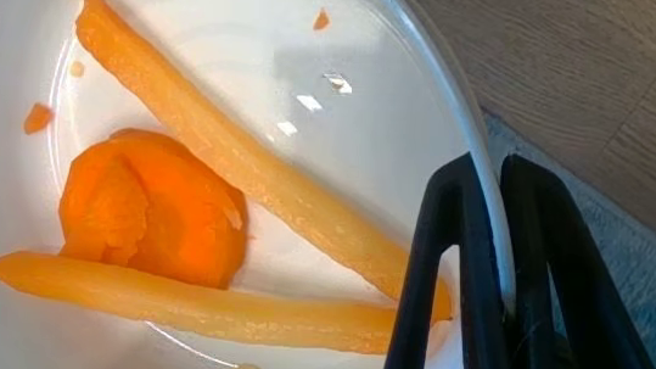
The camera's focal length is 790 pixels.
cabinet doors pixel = Can't see any cabinet doors.
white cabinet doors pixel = No white cabinet doors in this image.
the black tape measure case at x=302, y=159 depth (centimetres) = Not in view.
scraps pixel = x=149, y=211
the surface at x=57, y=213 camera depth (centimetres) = 16.7
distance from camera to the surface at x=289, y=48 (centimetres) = 14.0
